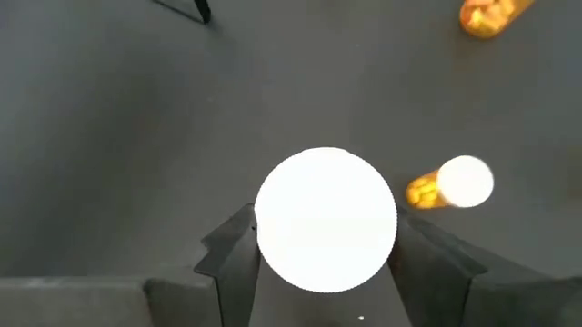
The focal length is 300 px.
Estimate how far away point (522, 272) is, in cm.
5.8
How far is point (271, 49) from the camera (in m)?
0.24
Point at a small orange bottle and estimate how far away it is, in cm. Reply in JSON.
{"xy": [487, 14], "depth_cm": 22.5}
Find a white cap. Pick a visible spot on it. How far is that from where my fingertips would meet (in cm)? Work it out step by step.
Where the fingertips would meet: at (320, 217), depth ≈ 11.0 cm
White cap: at (326, 205), depth ≈ 9.3 cm
Ahead = object depth - fingertip depth = 9.3 - 11.0 = -1.7 cm
Right of the fingertips ≈ 0.0 cm
Down from the fingertips ≈ -0.7 cm
Straight-line distance = √(ahead² + right² + down²) = √((-1.7)² + 0.0² + (-0.7)²) = 1.8 cm
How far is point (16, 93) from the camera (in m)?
0.23
